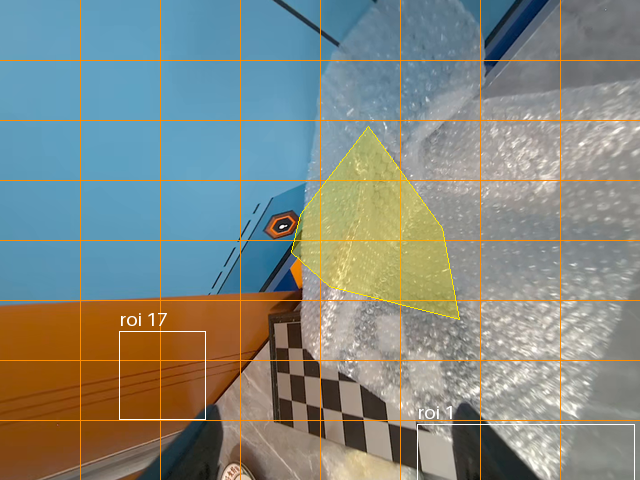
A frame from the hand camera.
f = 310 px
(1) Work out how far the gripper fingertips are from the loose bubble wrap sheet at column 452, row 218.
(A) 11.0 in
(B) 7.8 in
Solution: (A)
